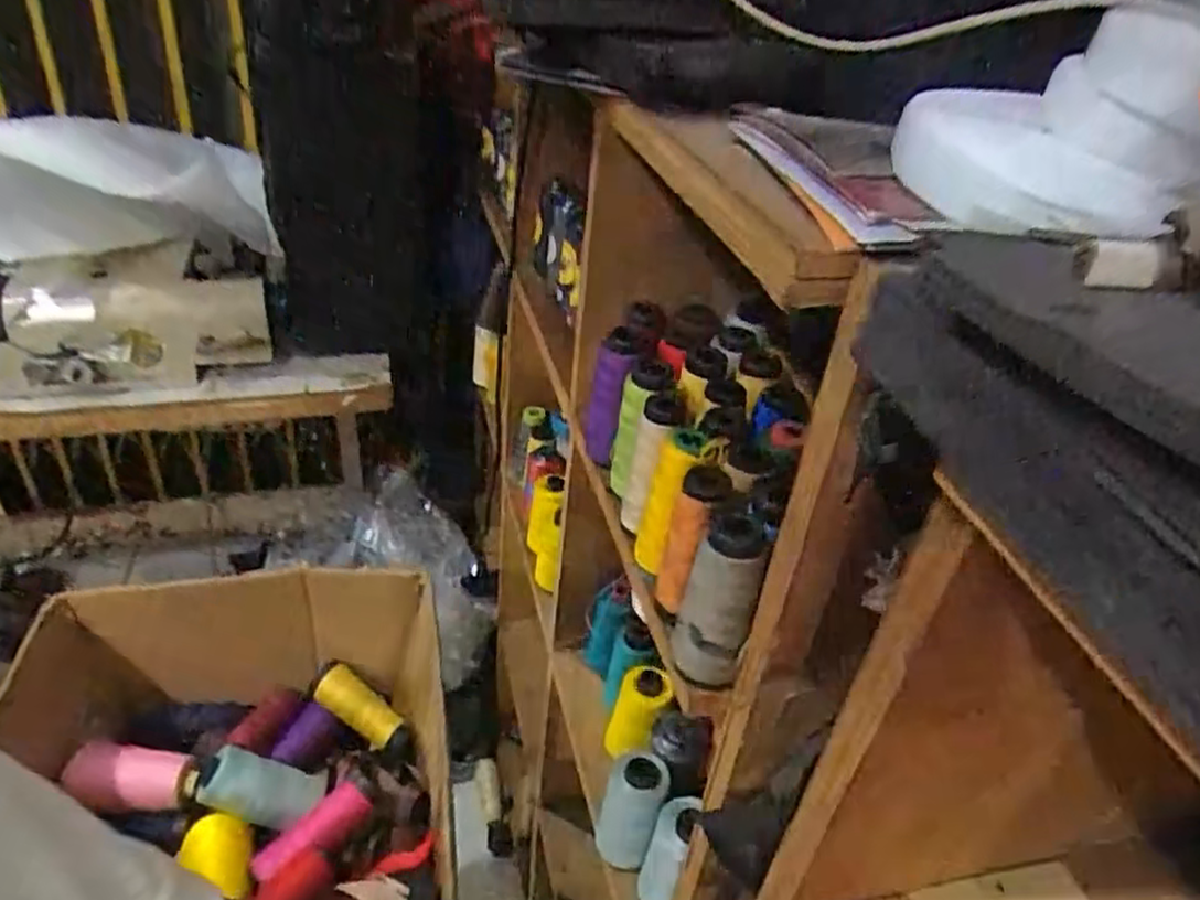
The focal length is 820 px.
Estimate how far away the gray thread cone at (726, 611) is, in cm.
48.6
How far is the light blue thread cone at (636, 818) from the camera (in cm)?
71.5
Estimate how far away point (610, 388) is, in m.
0.630
